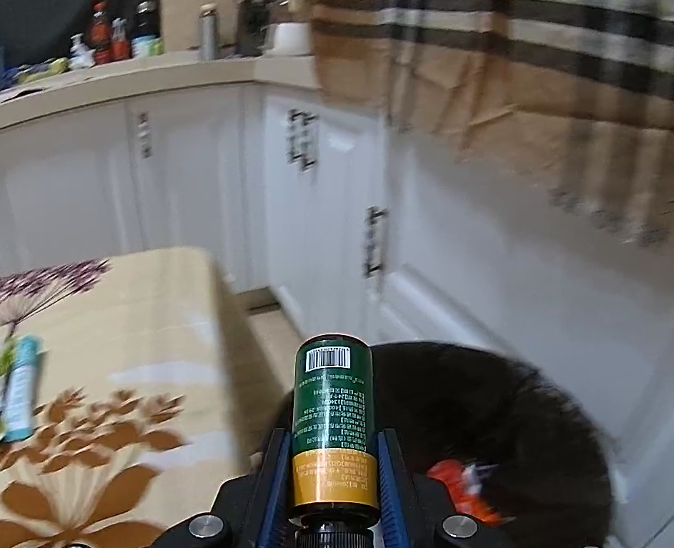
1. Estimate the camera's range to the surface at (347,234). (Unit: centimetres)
roughly 79.6 centimetres
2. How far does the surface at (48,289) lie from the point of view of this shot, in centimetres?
roughly 34.3 centimetres
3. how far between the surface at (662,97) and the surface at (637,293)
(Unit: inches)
roughly 6.6 inches
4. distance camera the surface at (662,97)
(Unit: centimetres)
roughly 21.9 centimetres
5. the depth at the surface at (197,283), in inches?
roughly 13.8 inches
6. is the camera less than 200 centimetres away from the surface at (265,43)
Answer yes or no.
yes
